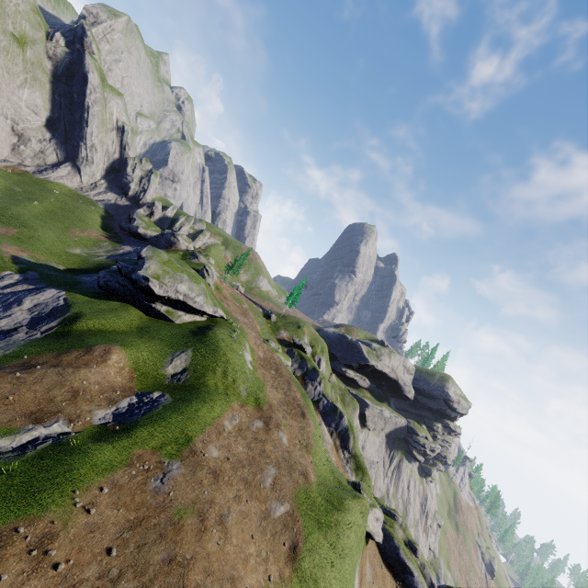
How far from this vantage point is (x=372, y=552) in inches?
1214

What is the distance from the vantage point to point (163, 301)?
36750 mm

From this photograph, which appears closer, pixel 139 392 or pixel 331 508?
pixel 331 508

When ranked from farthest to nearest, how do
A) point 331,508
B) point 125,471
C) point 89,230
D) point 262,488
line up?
1. point 89,230
2. point 331,508
3. point 262,488
4. point 125,471

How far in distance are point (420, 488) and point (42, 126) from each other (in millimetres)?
124176

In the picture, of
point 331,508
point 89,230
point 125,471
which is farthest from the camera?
point 89,230

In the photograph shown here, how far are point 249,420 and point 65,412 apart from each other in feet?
46.5

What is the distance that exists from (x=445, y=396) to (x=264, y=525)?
230ft

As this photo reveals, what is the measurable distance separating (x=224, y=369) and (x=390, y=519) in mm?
26738

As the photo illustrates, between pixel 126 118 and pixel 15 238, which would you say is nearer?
pixel 15 238

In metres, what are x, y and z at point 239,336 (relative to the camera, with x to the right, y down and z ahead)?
(-7.25, 5.67, 39.00)

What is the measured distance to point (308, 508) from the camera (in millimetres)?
21625

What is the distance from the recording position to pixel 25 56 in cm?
6331

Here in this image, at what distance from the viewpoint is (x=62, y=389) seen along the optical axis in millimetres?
21344

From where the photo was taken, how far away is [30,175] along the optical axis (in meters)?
61.3

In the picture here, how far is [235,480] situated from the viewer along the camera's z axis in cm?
2031

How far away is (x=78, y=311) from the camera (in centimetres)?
3030

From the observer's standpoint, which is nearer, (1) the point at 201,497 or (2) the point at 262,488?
(1) the point at 201,497

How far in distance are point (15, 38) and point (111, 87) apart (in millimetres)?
17634

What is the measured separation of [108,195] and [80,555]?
75.8 m

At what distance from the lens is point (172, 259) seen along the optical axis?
39750mm

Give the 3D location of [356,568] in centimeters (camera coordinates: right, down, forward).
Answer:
(483, 2134, 2288)

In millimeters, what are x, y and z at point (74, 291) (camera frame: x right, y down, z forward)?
(-25364, -266, 34031)
